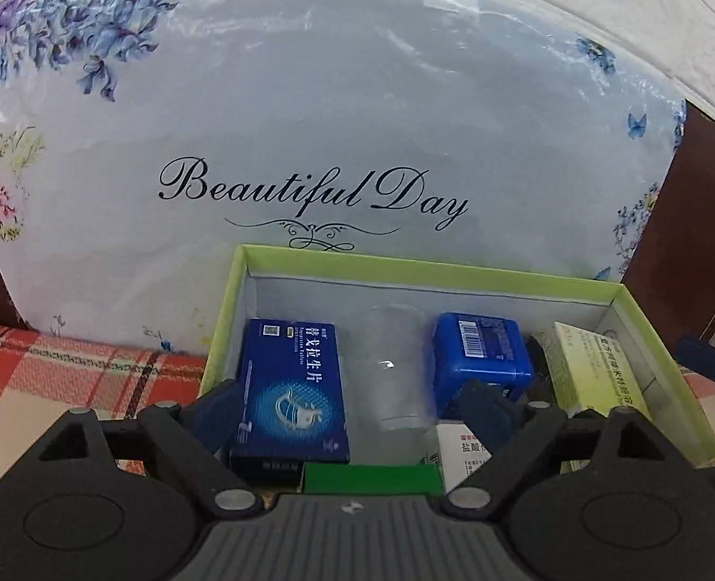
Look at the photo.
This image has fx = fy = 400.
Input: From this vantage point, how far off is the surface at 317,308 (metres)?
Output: 0.245
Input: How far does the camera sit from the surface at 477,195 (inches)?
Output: 8.4
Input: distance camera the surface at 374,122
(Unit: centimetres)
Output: 18.4
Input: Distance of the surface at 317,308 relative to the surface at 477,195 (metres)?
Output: 0.118
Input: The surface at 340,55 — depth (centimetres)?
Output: 16.3
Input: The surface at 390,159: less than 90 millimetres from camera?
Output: No
